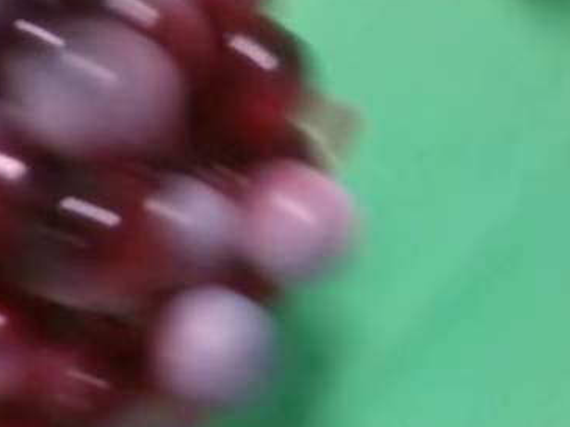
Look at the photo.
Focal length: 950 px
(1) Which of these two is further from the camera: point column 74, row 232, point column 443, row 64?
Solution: Point column 443, row 64
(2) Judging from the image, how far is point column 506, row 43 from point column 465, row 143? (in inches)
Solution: Roughly 1.9 in
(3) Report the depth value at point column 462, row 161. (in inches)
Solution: Roughly 14.9 in
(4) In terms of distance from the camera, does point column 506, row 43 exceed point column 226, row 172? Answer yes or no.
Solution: Yes
